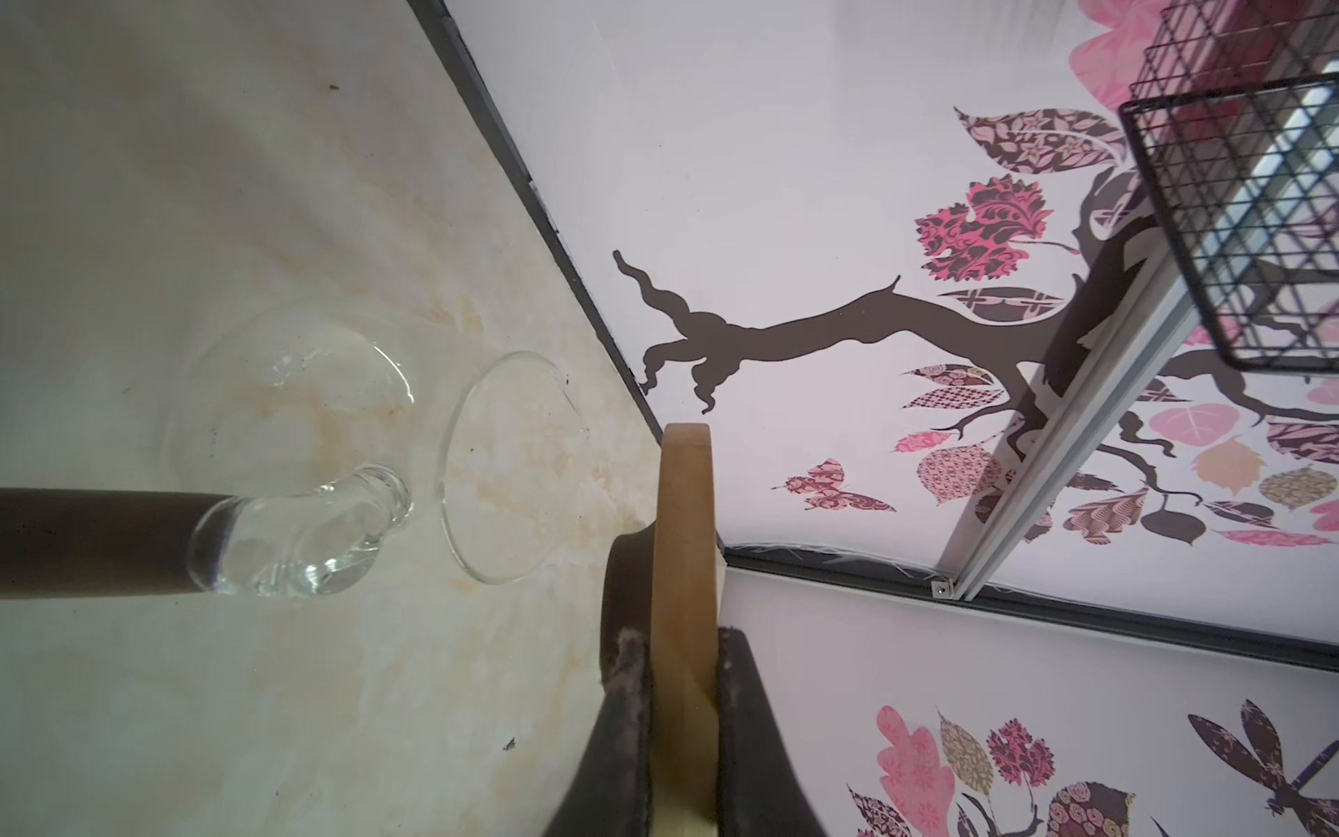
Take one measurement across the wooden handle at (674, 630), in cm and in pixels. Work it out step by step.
Real size: about 1.1 cm
Edge pixels: (651, 630), (716, 630)
Size in pixels = 716 - 651 = 65 px
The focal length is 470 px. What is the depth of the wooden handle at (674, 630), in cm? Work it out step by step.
Depth = focal length * real size / size in pixels = 470 * 1.1 / 65 = 8.0 cm
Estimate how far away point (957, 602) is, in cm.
82.8
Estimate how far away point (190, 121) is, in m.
0.161
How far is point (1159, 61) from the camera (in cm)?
23.3
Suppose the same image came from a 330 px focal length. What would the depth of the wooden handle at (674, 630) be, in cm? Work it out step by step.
Depth = focal length * real size / size in pixels = 330 * 1.1 / 65 = 5.6 cm
